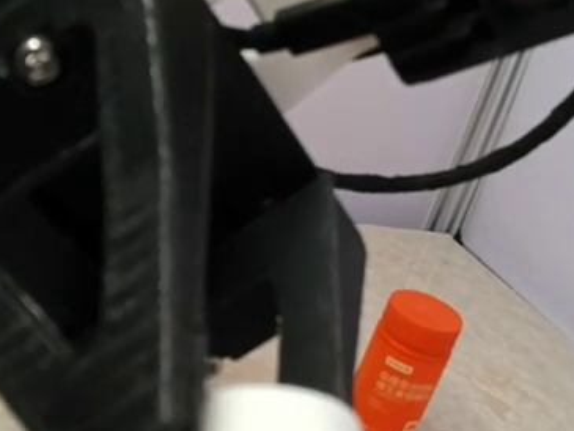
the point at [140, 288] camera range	9.1 cm.
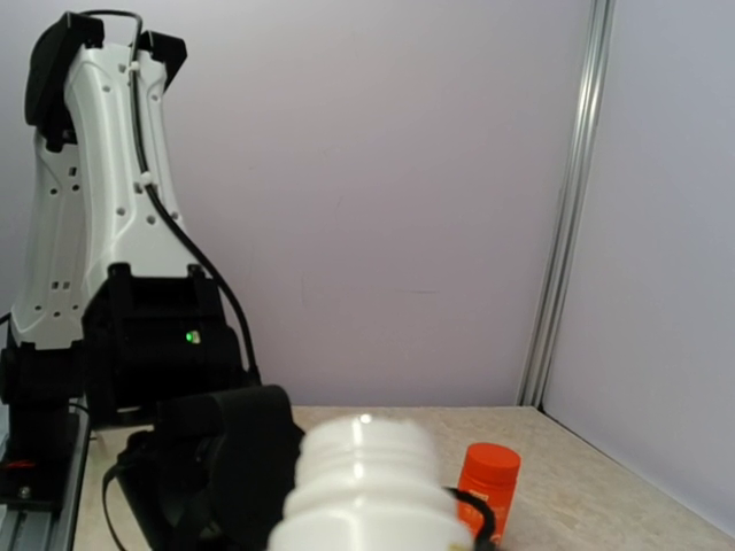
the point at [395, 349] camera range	94.0 cm.
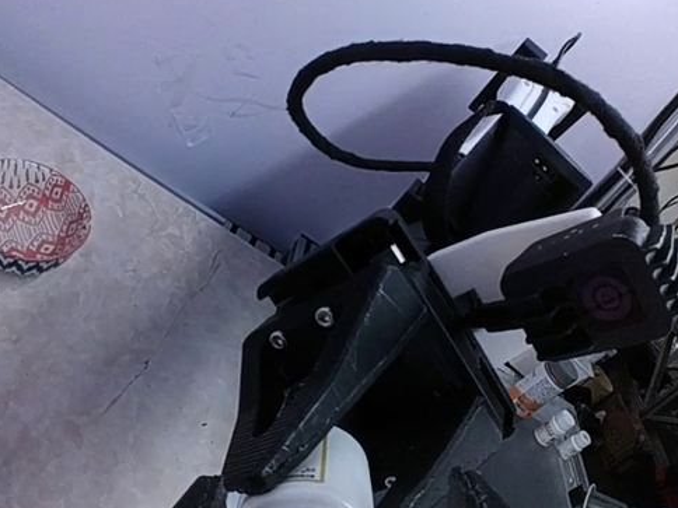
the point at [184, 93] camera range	59.7 cm.
